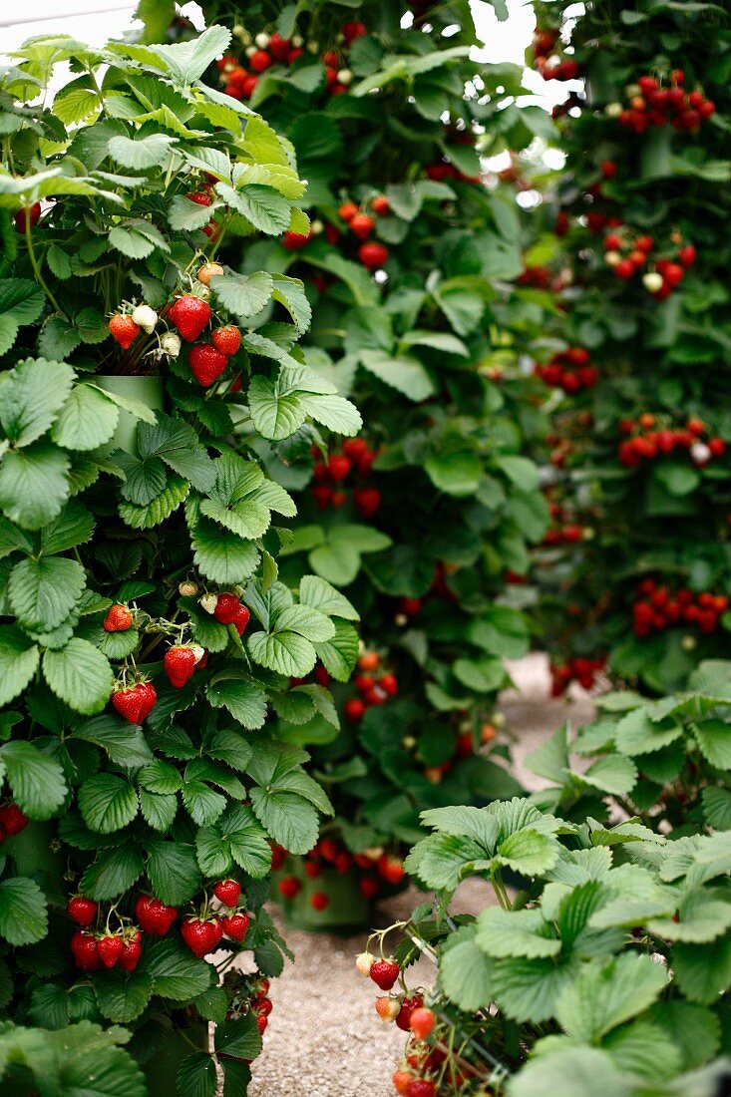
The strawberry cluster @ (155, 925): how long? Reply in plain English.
around 0.16 m
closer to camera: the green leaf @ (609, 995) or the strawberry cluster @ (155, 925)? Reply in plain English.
the green leaf
